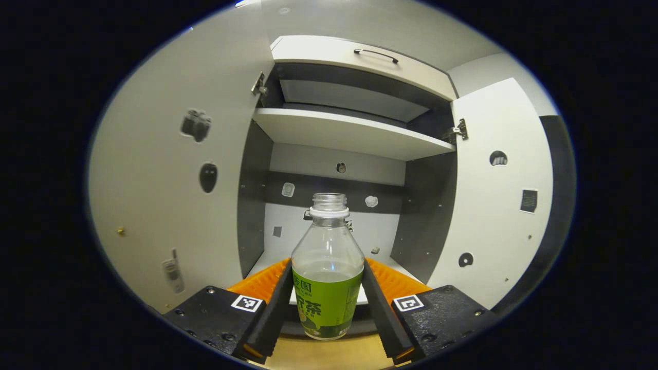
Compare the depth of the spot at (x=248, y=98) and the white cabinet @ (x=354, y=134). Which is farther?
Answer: the white cabinet @ (x=354, y=134)
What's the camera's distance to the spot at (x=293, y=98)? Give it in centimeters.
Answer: roughly 47.2cm
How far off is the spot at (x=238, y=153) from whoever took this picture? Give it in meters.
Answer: roughly 0.228m
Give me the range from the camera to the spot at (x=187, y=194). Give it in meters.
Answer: roughly 0.119m
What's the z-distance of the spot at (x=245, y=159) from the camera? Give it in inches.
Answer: roughly 11.5in
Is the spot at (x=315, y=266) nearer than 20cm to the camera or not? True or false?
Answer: true
